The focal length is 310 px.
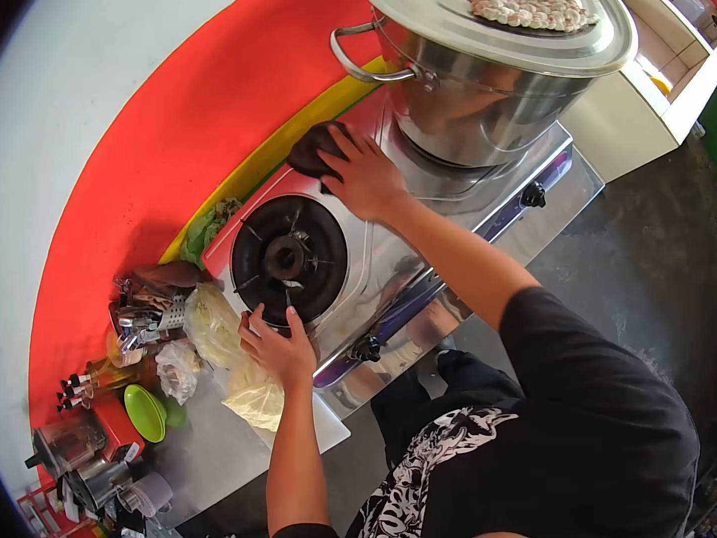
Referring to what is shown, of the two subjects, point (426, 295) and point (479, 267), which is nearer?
point (479, 267)

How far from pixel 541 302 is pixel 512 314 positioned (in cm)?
4.2

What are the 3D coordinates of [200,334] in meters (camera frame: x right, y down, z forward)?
(-0.340, 0.133, 0.574)

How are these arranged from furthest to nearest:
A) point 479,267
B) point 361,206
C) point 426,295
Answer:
point 426,295
point 361,206
point 479,267

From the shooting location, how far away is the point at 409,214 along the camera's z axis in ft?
1.377

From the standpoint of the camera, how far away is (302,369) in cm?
47.0

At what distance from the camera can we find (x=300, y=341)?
487 mm

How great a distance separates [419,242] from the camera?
417 millimetres

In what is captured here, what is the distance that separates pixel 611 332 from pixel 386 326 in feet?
4.471

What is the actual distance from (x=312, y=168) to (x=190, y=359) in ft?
1.740

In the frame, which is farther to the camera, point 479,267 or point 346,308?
point 346,308

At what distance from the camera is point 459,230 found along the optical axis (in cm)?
38.5

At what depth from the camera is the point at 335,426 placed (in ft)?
1.963

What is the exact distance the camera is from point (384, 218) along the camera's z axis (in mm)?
446

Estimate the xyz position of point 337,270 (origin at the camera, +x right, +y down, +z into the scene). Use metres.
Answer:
(-0.034, 0.002, 0.512)

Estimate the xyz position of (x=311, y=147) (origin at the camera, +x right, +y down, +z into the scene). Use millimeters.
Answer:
(-91, -215, 518)

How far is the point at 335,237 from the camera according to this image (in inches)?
20.13

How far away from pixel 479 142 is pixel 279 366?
1.600 ft

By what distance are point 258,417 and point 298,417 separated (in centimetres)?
17.5

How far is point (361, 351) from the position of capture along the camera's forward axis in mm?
532

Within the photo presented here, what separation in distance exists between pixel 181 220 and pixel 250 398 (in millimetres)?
381

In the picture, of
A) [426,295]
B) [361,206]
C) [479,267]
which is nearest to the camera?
[479,267]
